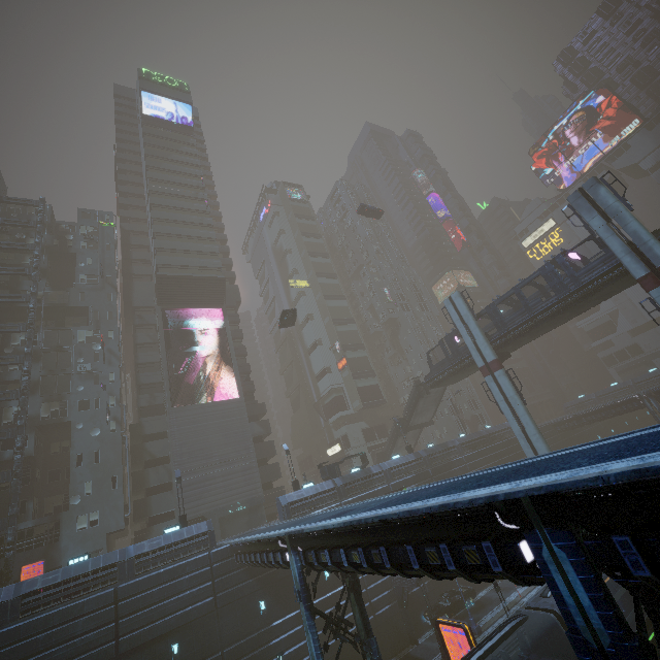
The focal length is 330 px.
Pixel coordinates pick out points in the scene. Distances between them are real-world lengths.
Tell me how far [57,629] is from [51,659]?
1.34 metres

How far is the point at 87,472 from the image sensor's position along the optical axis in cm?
3425

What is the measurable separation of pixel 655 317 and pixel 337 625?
9066 centimetres

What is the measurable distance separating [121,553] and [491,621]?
96.7 feet

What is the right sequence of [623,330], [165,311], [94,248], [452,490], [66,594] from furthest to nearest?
[623,330], [165,311], [94,248], [66,594], [452,490]

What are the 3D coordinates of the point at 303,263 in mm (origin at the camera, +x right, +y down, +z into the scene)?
(-5982, -15130, 75062)

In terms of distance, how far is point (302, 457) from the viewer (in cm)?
7312

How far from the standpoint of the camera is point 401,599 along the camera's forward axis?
2852cm

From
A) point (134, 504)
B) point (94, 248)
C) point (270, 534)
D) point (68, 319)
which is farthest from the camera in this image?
point (94, 248)

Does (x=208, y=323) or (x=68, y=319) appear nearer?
(x=68, y=319)

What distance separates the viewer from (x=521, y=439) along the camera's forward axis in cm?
2962

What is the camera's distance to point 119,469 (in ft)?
117

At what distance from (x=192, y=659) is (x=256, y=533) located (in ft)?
28.0

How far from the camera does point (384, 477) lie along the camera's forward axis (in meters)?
35.2

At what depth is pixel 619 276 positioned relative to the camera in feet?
80.4

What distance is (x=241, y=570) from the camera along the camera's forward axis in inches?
999

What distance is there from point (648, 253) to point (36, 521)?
54482 millimetres

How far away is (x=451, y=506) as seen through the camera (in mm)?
7004

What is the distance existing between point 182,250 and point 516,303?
4479 centimetres

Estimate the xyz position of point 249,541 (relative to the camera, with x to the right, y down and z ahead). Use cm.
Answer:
(-525, 1374, 2139)

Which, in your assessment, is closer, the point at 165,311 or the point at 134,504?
the point at 134,504

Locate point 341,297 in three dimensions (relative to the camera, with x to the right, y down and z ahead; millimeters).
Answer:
(2554, -6995, 71062)
